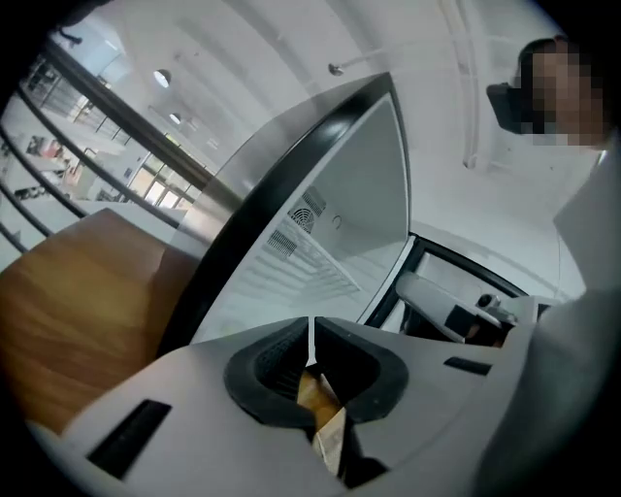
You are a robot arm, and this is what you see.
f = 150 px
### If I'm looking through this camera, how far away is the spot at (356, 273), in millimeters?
It's 473 millimeters away.

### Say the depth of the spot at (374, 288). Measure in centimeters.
Its depth is about 42.4 centimeters.

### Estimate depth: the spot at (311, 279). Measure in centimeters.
The depth is 54.8 centimeters.

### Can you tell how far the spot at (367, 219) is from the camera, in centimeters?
46.4 centimeters from the camera.

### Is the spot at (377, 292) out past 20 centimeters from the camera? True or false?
True.

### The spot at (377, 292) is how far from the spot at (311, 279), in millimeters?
My estimate is 241 millimeters.

